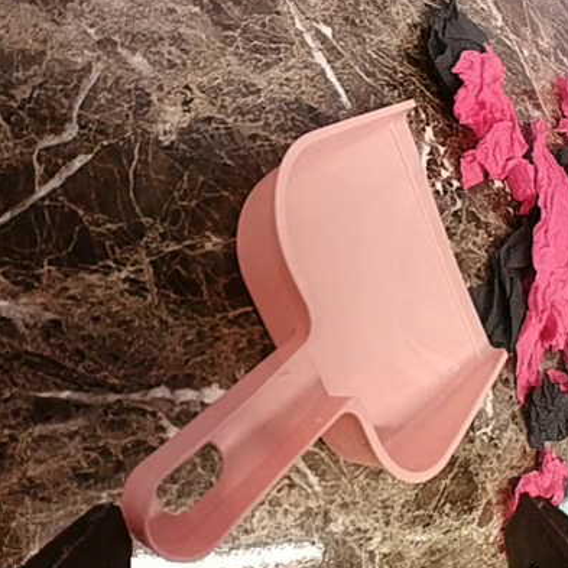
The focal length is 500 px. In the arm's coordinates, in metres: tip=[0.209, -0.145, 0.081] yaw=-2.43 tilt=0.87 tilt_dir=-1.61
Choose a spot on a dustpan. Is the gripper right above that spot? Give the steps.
Dustpan: at (383, 367)
Going straight down, the gripper lands at: (245, 503)
Offset right in the image ≈ 0.093 m
Offset up in the image ≈ 0.032 m
Image right, in the arm's axes = (cos(yaw), sin(yaw)) = (cos(-2.43), sin(-2.43)) = (-0.757, -0.653)
Image up, in the arm's axes = (-sin(yaw), cos(yaw)) = (0.653, -0.757)
Move = offset right * image right + offset up * image up = 0.093 * (-0.757, -0.653) + 0.032 * (0.653, -0.757) = (-0.050, -0.085) m
Goal = tip + move = (0.209, -0.145) + (-0.050, -0.085) = (0.159, -0.230) m
Distance to move = sqrt((-0.050)^2 + (-0.085)^2) = 0.099 m
Lined up (within 0.02 m)? 0.099 >= 0.02, so no
